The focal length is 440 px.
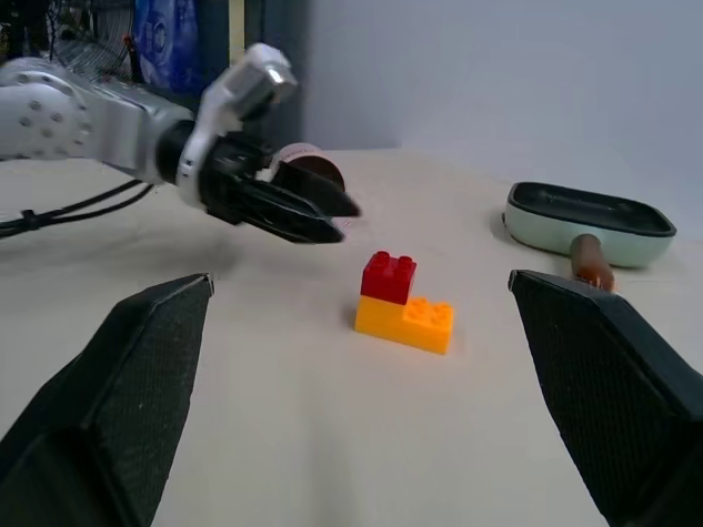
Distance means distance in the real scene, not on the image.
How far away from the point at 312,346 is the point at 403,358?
61 mm

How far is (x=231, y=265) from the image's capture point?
376 mm

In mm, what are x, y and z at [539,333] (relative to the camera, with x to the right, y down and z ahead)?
(39, 14, 91)

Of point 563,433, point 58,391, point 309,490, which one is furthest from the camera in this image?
point 309,490

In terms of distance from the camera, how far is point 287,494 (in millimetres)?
189

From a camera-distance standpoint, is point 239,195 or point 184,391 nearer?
point 184,391

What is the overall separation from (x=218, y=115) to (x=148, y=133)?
5.2cm

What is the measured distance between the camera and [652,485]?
0.198 feet

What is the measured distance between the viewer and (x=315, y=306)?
0.337m

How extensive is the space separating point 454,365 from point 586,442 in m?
0.222

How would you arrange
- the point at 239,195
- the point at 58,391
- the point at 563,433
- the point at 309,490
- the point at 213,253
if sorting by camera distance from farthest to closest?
the point at 213,253
the point at 239,195
the point at 309,490
the point at 563,433
the point at 58,391

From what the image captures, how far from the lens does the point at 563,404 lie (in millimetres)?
80

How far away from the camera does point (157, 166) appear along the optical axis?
309 millimetres

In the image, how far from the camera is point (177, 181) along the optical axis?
30.5 cm

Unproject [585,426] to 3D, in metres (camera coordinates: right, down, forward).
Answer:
(0.039, 0.027, 0.073)

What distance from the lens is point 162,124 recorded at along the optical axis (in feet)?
0.993

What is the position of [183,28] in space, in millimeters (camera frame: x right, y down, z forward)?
(-426, -599, 1092)

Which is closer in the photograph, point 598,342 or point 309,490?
point 598,342

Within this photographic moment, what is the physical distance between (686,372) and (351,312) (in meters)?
0.280

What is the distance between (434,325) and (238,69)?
0.216m

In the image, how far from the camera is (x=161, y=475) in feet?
0.233
